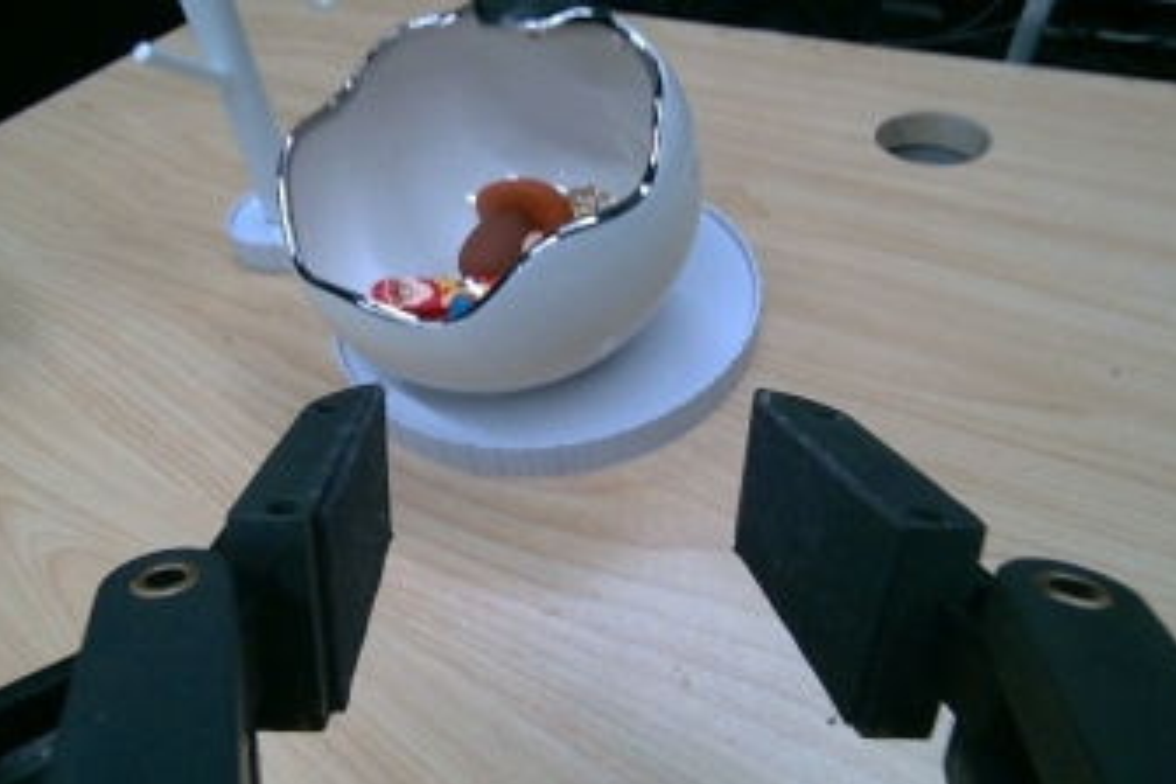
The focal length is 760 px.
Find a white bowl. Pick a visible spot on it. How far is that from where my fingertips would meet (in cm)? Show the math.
Where the fingertips would meet: pixel (562, 478), depth ~ 11.2 cm
White bowl: pixel (481, 103), depth ~ 28.2 cm
Ahead = object depth - fingertip depth = 28.2 - 11.2 = 17.0 cm
Right of the fingertips ~ -1.6 cm
Down from the fingertips ~ -12.7 cm
Distance = sqrt(ahead**2 + right**2 + down**2) = sqrt(17.0**2 + (-1.6)**2 + (-12.7)**2) = 21.3 cm
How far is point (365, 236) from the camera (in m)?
0.28
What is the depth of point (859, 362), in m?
0.27
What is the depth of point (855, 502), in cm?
8.0
